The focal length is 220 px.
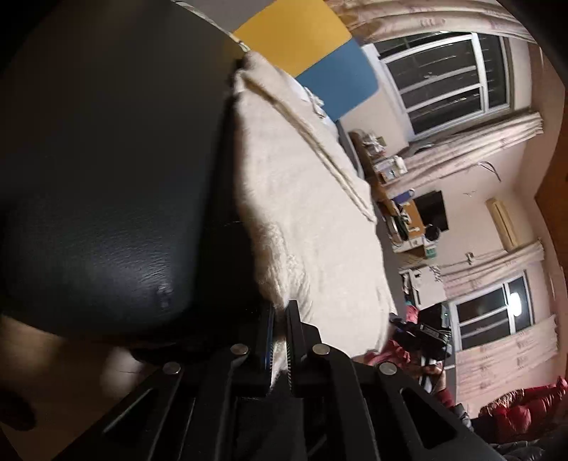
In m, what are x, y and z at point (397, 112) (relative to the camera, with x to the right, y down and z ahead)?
(0.924, -1.050, 1.280)

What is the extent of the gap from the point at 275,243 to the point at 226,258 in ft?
0.102

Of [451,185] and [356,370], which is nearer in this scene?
[356,370]

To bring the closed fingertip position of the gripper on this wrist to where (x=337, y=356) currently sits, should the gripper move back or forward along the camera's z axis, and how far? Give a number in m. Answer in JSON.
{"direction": "back", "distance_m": 0.058}

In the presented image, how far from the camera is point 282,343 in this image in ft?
0.387

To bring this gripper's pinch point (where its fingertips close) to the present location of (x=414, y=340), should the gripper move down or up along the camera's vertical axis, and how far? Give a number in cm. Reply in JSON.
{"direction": "down", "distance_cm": 15.9}

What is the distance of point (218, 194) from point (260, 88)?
0.647 feet

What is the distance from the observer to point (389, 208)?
1495mm

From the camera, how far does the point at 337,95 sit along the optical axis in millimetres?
926

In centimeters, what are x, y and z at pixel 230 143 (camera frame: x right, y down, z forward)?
(-4.3, -9.3, 17.6)

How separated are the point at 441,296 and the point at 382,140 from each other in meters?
2.276

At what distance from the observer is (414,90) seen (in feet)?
3.592

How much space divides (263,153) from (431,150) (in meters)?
1.959

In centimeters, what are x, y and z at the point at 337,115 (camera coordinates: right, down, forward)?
(32.9, -74.1, 102.8)

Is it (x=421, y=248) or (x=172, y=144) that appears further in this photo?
(x=421, y=248)

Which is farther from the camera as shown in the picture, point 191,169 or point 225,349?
point 191,169

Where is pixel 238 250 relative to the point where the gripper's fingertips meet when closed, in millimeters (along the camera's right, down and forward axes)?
(-25, -33, 6)

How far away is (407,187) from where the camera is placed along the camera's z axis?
1.679 m

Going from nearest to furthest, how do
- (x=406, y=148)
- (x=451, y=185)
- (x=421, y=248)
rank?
(x=406, y=148) → (x=451, y=185) → (x=421, y=248)

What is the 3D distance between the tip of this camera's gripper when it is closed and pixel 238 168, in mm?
107

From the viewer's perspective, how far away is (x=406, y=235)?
1.925m

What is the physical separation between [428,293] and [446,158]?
1.883 m

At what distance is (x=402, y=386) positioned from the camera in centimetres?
5.3

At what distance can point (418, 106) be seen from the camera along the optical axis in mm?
1213

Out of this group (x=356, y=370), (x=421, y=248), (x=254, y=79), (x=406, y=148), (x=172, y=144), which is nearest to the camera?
(x=356, y=370)

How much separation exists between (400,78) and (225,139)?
1688 mm

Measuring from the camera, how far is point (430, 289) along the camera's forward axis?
8.049 ft
